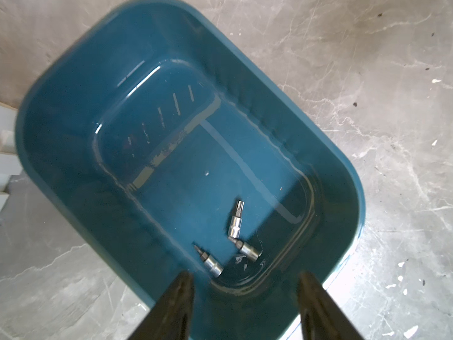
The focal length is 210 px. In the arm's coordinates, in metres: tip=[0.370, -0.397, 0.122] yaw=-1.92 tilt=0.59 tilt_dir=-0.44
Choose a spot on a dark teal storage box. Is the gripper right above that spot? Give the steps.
Dark teal storage box: pixel (157, 131)
Going straight down, the gripper lands at: (235, 234)
Gap right in the picture ≈ -0.080 m
Gap up in the picture ≈ 0.097 m
Picture right, in the arm's axes = (cos(yaw), sin(yaw)) = (cos(-1.92), sin(-1.92)) = (-0.342, -0.940)
Picture up, in the arm's axes = (-sin(yaw), cos(yaw)) = (0.940, -0.342)
Move = gap right × picture right + gap up × picture up = -0.080 × (-0.342, -0.940) + 0.097 × (0.940, -0.342) = (0.119, 0.042) m
Target = tip + move = (0.370, -0.397) + (0.119, 0.042) = (0.489, -0.355) m
Distance to move = √(0.119² + 0.042²) = 0.126 m
Lined up (within 0.02 m)? 0.126 ≥ 0.02, so no
